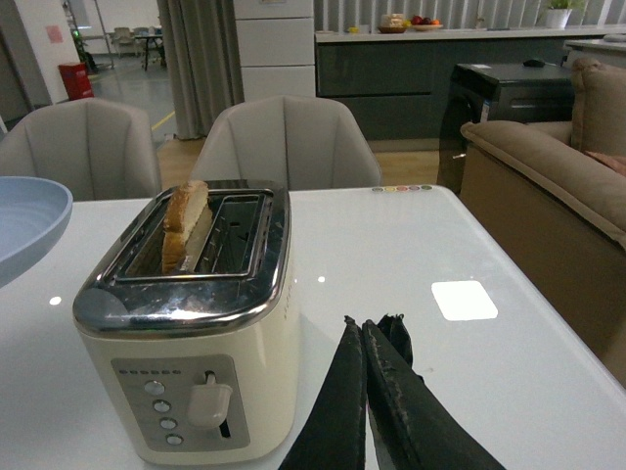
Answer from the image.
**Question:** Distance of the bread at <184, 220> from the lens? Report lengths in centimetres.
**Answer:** Looking through the camera, the bread at <184, 220> is about 32.3 centimetres away.

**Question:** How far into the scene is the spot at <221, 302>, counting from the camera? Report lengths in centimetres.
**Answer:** In this image, the depth of the spot at <221, 302> is roughly 26.4 centimetres.

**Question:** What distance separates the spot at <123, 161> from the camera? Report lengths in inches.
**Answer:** The camera sees the spot at <123, 161> at a depth of 39.4 inches.

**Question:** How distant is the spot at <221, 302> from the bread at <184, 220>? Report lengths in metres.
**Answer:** The bread at <184, 220> and the spot at <221, 302> are 0.094 metres apart.

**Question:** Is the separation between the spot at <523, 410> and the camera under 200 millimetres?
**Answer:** No.

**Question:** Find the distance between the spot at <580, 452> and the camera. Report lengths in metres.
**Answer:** From the viewpoint of this photo, the spot at <580, 452> is 0.363 metres away.

